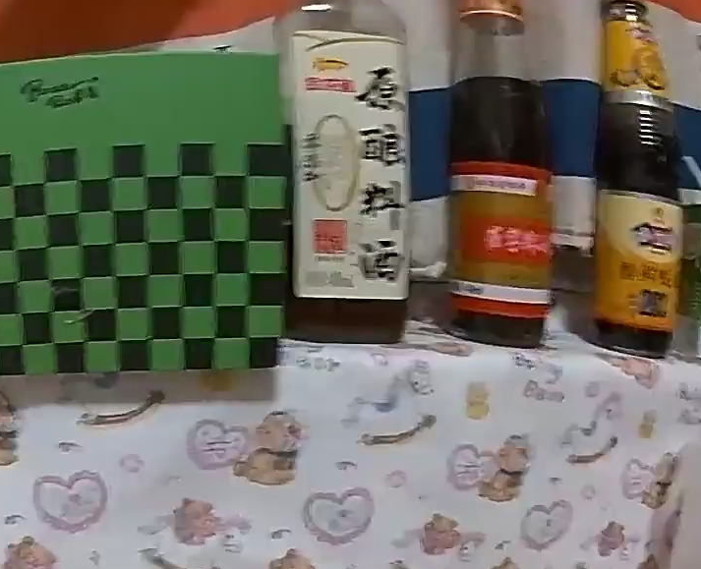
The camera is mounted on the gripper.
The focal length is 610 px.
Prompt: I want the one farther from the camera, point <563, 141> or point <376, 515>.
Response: Point <563, 141>.

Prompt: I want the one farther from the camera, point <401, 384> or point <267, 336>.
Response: Point <401, 384>.

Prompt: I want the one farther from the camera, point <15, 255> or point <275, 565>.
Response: Point <275, 565>.

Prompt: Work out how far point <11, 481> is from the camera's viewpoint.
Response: 0.237 m.

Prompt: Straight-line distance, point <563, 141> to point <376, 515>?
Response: 0.267 m.

